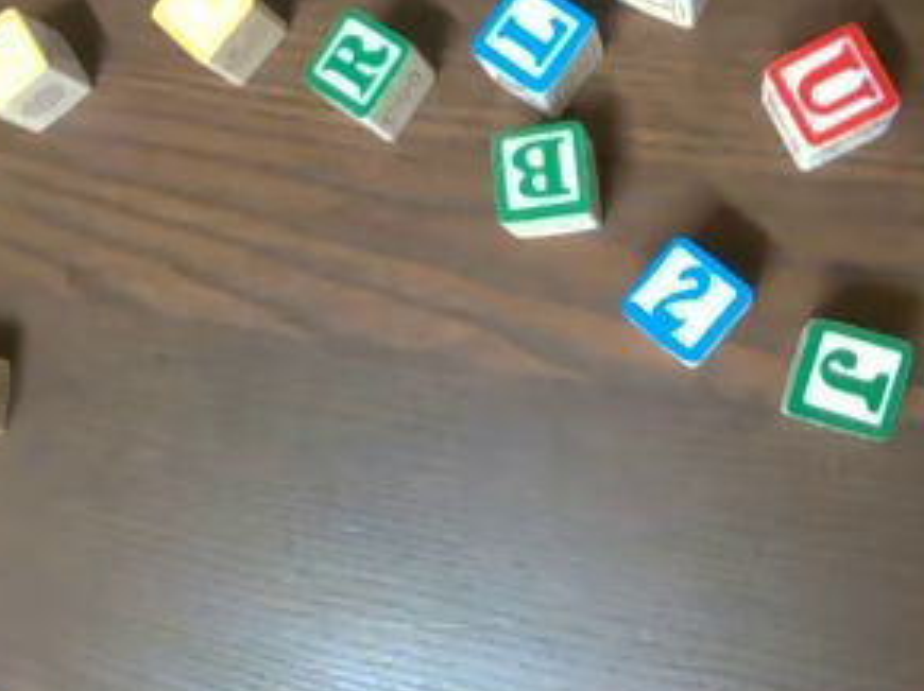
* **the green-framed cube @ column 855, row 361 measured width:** 3.1 cm
